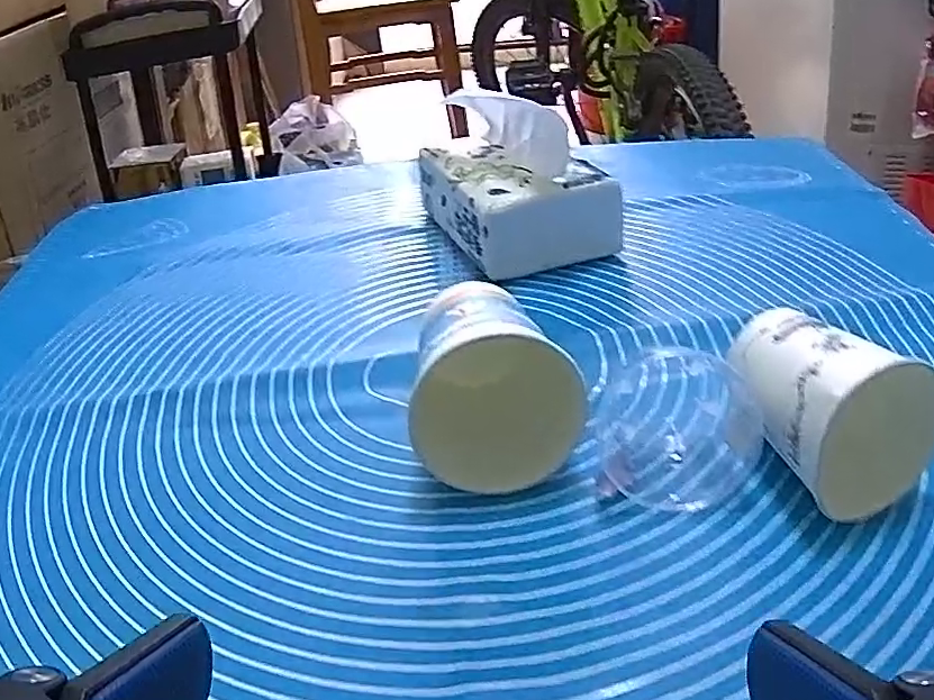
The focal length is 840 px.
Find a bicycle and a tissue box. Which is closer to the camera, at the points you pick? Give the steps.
Bicycle: at (598, 38), depth ≈ 112.4 cm
Tissue box: at (517, 226), depth ≈ 47.1 cm
Comparison: 47.1 < 112.4
Answer: tissue box
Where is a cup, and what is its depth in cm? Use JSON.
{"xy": [854, 414], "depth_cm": 27.9}
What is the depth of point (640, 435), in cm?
35.2
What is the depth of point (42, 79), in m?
0.819
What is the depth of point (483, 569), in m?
0.305
